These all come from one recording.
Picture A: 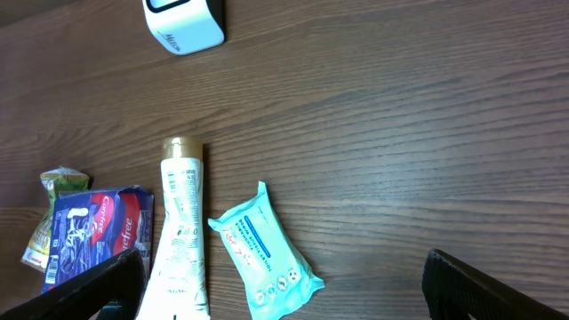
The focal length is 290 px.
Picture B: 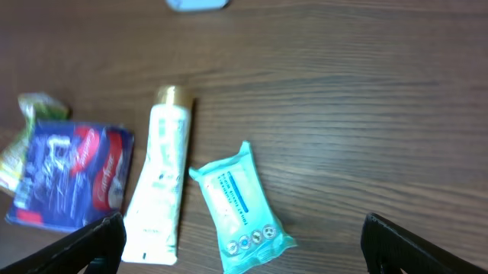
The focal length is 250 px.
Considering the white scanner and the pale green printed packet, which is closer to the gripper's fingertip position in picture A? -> pale green printed packet
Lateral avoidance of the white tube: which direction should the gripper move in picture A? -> right
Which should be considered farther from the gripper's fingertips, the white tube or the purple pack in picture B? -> purple pack
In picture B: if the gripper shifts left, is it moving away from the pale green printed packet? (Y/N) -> Y
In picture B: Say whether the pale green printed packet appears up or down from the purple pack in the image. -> down
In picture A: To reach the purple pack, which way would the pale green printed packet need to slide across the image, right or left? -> left
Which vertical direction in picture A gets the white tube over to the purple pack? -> up
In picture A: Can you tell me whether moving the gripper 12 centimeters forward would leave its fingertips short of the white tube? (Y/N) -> Y
